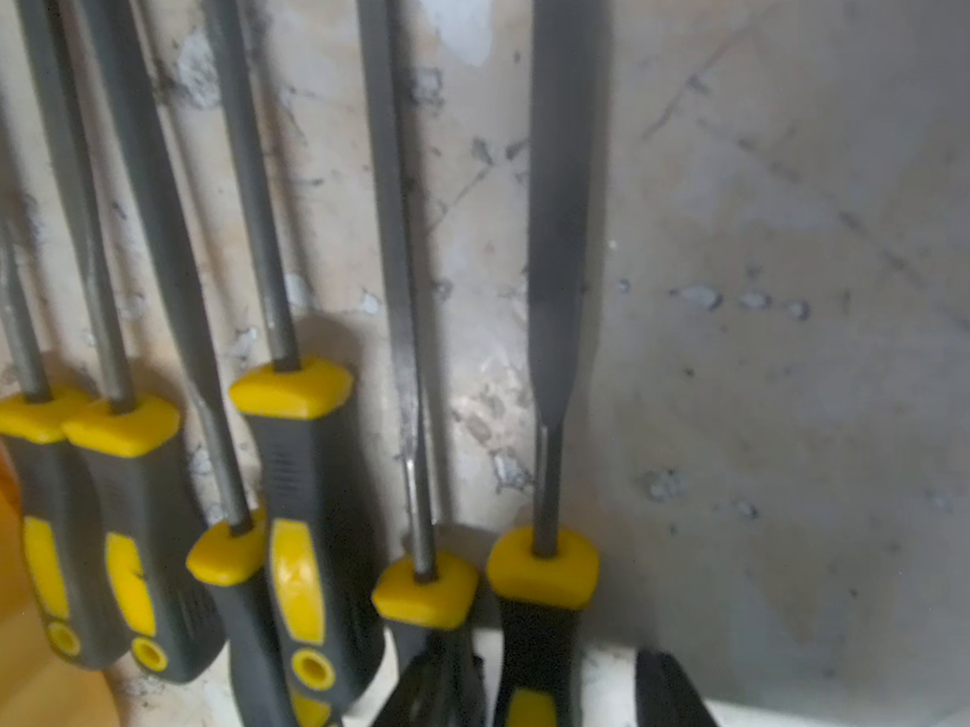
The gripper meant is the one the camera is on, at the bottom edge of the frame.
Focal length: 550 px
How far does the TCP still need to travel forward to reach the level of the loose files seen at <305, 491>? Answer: 0.007 m
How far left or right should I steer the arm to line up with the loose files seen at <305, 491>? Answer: 0.039 m left
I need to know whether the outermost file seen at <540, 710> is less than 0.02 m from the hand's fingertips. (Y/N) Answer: Y
